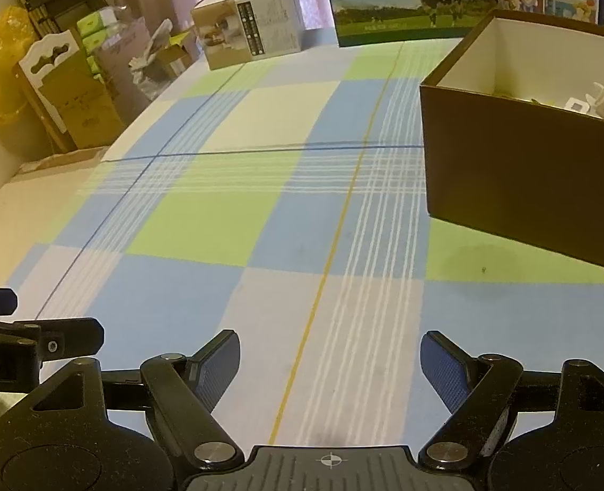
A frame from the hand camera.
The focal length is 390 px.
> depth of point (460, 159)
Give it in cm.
26.2 centimetres
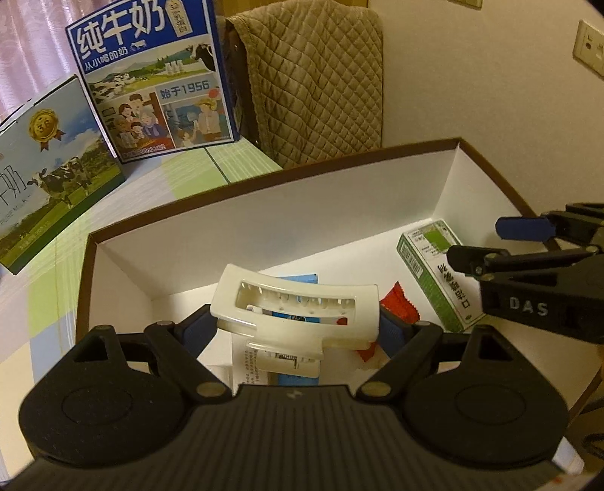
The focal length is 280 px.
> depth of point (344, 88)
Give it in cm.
60.1 centimetres
